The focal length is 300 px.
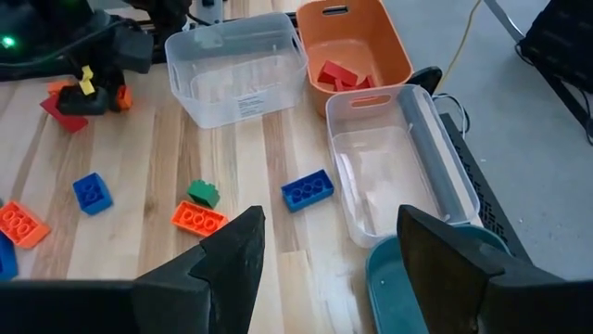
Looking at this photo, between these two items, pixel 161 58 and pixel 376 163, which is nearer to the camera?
pixel 376 163

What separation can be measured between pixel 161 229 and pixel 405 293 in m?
0.32

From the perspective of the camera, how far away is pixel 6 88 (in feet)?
1.73

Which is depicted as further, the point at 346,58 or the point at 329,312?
the point at 346,58

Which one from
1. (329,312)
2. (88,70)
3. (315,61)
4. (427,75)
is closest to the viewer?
(329,312)

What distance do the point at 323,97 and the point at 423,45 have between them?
5.555 feet

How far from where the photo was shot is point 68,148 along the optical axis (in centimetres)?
46.3

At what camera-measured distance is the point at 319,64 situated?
0.54 meters

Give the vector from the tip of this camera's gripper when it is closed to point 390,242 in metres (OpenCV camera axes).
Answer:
(0.085, 0.060, 0.208)

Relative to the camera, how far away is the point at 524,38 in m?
1.70

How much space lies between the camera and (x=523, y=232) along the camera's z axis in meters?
1.25

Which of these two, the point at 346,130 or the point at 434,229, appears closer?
the point at 434,229

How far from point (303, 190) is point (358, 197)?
7.9cm

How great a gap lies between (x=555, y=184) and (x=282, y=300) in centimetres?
156.4

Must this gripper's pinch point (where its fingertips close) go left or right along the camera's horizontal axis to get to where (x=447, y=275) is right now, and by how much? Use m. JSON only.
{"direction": "right", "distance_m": 0.025}

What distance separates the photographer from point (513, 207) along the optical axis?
1.31 metres

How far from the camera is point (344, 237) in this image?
0.39 meters

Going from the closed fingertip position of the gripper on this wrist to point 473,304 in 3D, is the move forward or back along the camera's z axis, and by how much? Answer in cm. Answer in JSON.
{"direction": "back", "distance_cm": 4.6}

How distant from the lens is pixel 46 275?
37.3 centimetres

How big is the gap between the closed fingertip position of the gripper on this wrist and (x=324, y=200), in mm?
310

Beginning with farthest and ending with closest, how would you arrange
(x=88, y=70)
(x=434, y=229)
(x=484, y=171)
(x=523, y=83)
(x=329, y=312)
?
(x=523, y=83), (x=484, y=171), (x=88, y=70), (x=329, y=312), (x=434, y=229)

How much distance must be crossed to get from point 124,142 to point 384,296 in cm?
43.6

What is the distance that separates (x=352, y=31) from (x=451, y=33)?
1675mm

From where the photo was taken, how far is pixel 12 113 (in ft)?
1.63

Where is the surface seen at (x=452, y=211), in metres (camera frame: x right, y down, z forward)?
(0.196, 0.056, 0.384)

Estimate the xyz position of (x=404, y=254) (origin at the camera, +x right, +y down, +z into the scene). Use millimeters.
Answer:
(34, 28, 96)

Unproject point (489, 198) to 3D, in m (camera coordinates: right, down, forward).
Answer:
(0.451, 0.070, 0.709)
